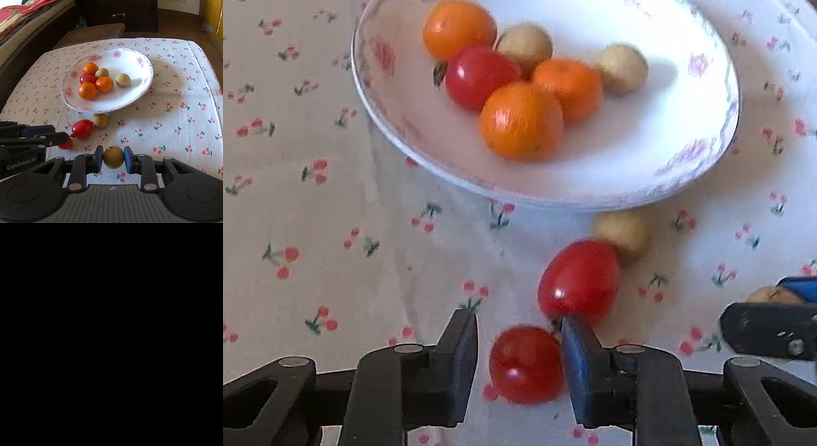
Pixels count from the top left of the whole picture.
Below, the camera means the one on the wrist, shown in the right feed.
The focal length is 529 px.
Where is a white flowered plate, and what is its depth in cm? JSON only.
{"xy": [694, 144], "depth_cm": 23.3}
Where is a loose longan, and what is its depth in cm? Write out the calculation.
Position in the image: (622, 234)
Endpoints: (593, 238), (651, 233)
Size in the image = √((651 - 593)² + (238 - 233)²) = 58 px
Physical size ≈ 2.4 cm
Distance from the camera = focal length × physical size / size in the image = 529 × 2.4 / 58 = 21.9 cm
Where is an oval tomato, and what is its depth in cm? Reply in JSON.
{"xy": [580, 278], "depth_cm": 19.2}
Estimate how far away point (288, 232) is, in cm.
20.7
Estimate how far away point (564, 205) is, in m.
0.194
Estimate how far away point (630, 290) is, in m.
0.217
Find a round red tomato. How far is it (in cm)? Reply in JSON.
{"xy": [526, 364], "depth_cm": 17.0}
